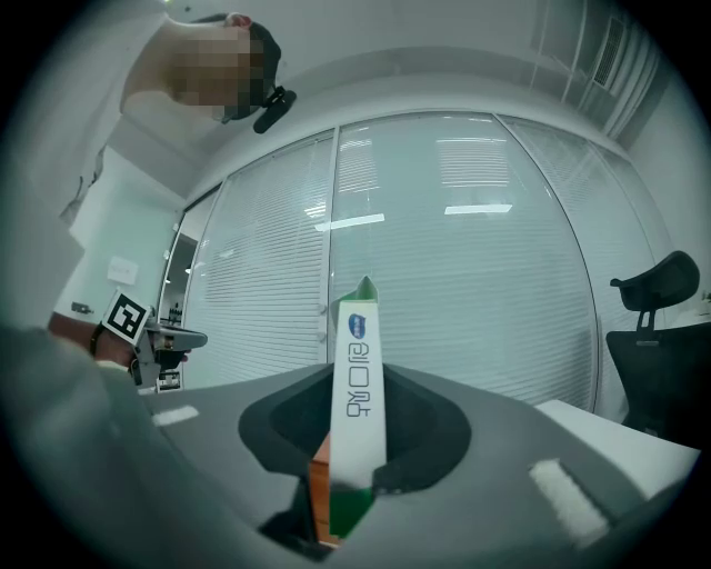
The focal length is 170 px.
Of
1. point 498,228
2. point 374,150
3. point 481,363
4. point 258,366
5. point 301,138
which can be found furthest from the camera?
point 301,138

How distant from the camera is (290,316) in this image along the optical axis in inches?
24.55

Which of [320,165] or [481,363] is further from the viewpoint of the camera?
[320,165]

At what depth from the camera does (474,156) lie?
58.5 cm

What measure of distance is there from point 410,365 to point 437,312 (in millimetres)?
181

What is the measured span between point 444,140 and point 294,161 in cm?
89.9

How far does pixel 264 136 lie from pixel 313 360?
194.8cm

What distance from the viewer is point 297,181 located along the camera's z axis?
0.844m

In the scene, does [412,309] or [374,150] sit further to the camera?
[374,150]

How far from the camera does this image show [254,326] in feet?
2.170

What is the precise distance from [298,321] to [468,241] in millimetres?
681

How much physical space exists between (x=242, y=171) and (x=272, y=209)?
0.786 metres

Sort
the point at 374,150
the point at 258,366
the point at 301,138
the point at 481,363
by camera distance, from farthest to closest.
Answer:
1. the point at 301,138
2. the point at 374,150
3. the point at 258,366
4. the point at 481,363

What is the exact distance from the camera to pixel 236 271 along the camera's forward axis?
0.788 meters

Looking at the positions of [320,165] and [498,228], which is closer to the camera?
[498,228]

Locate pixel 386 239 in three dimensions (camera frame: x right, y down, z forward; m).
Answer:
(0.106, -0.154, 0.595)

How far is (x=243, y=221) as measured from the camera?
2.920 ft

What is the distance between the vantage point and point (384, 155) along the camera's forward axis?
0.718 m

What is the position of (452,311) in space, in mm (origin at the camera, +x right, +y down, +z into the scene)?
(296, 93, 474)

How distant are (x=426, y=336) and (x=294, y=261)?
578 mm

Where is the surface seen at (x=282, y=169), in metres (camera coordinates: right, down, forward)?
(-0.490, -0.741, 0.934)

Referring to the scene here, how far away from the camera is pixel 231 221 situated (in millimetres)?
937

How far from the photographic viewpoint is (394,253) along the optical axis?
1.876ft
